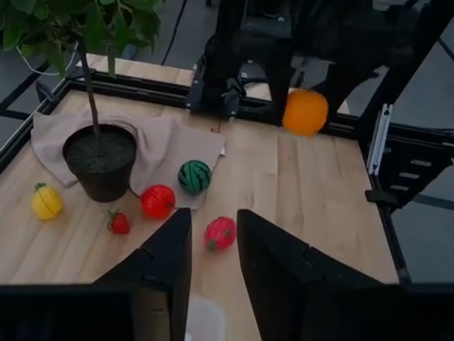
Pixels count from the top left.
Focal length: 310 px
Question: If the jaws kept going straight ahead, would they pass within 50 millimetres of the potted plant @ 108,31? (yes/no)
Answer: No.

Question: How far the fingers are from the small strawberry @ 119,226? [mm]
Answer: 416

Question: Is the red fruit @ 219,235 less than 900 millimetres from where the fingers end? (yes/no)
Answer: Yes.

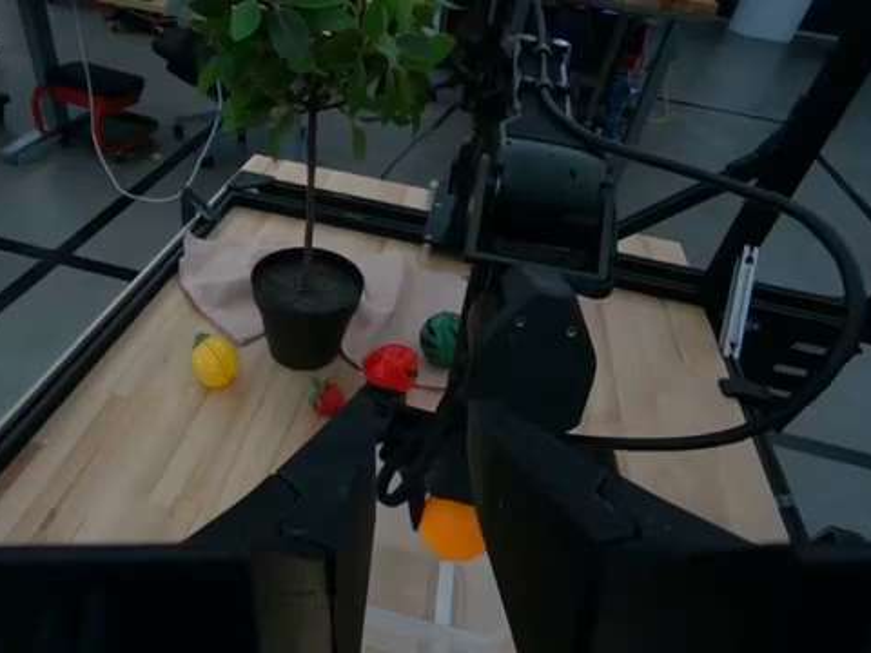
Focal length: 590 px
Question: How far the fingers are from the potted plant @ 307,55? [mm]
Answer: 350

